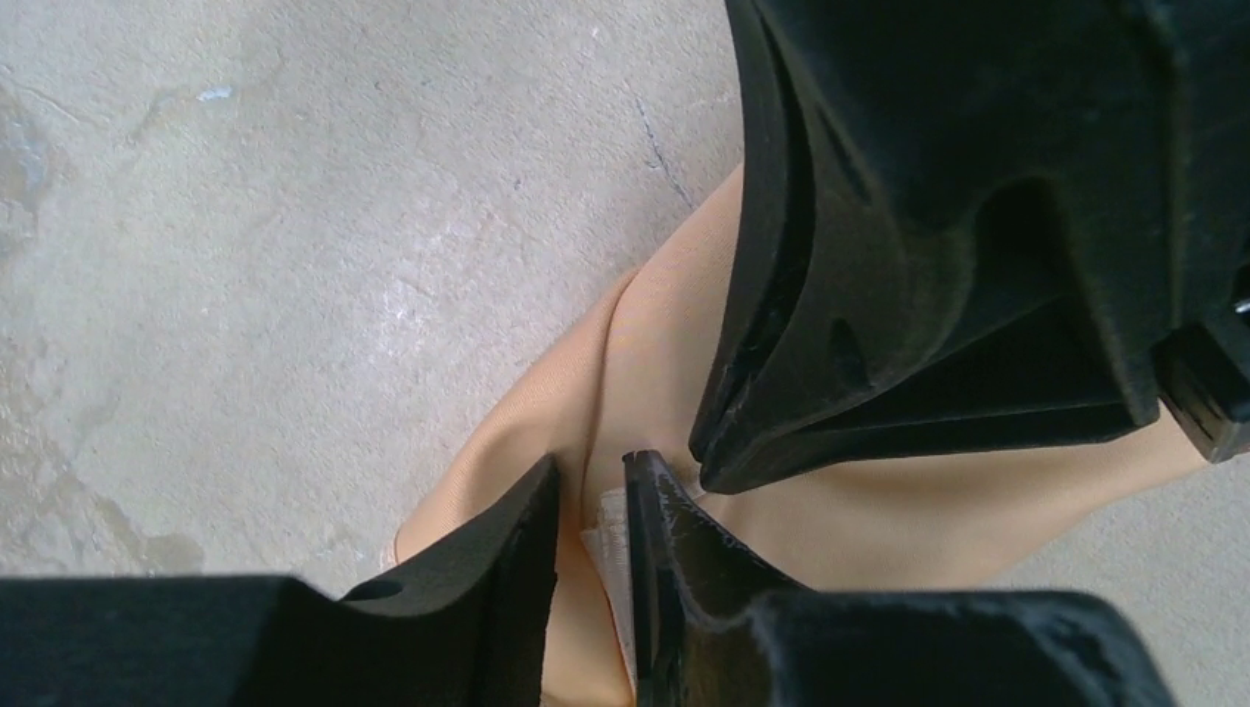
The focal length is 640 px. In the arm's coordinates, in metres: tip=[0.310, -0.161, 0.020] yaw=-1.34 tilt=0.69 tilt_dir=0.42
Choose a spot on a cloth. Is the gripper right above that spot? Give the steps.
Cloth: pixel (916, 501)
Going straight down, the gripper lands at: (606, 458)
Gap right in the picture ≈ 0.072 m
Gap up in the picture ≈ -0.007 m
Picture right, in the arm's axes = (cos(yaw), sin(yaw)) = (cos(-1.34), sin(-1.34)) = (0.229, -0.973)
Picture up, in the arm's axes = (-sin(yaw), cos(yaw)) = (0.973, 0.229)
Move = gap right × picture right + gap up × picture up = 0.072 × (0.229, -0.973) + (-0.007) × (0.973, 0.229) = (0.010, -0.072) m
Target = tip + move = (0.310, -0.161) + (0.010, -0.072) = (0.320, -0.233) m
Distance to move = √(0.010² + (-0.072)²) = 0.073 m
Lined up (within 0.02 m)? 0.073 ≥ 0.02, so no
